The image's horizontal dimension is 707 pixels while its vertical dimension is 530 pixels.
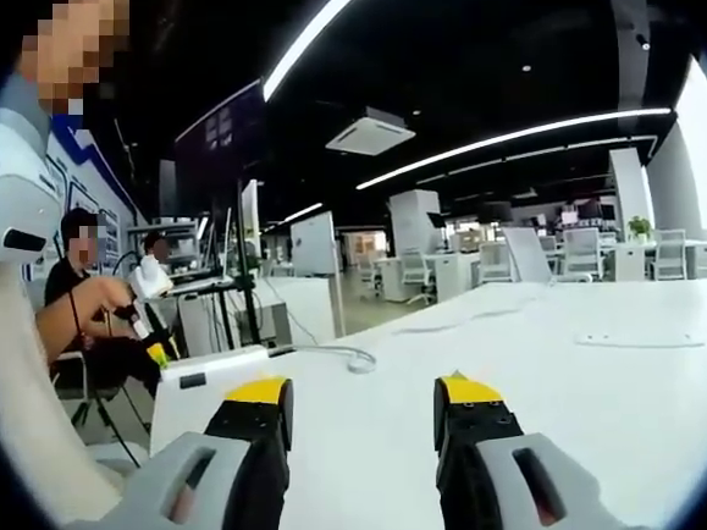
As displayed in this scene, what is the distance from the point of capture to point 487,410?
0.230 feet

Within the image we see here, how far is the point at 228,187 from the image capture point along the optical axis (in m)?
0.93

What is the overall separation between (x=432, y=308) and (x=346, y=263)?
4403 mm

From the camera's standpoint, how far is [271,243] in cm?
483.9

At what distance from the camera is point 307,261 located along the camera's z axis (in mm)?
2815

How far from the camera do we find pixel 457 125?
3.19 metres

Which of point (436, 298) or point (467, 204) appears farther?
point (467, 204)

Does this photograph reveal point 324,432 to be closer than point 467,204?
Yes

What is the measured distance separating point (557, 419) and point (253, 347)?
0.53m

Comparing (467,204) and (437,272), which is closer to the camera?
(437,272)

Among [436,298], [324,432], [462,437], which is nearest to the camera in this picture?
[462,437]

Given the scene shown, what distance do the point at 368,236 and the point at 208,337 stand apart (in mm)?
3917

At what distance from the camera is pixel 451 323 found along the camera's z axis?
56.5 centimetres

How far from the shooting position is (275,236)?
4.88m

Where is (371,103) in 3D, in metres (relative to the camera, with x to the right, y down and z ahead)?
(0.206, -1.973, 2.687)

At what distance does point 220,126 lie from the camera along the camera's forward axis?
2.642ft

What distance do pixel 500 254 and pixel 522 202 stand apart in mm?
2196

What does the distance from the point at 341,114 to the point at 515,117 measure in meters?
2.57

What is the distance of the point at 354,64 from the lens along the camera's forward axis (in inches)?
77.78

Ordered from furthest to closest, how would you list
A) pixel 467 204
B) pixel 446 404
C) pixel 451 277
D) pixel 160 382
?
pixel 467 204 > pixel 451 277 > pixel 160 382 > pixel 446 404

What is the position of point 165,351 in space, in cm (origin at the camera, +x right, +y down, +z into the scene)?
(-37.4, 17.0, 38.8)

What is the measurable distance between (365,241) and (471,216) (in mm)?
2256

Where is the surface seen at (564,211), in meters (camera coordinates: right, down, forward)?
(4.254, -1.080, 3.821)
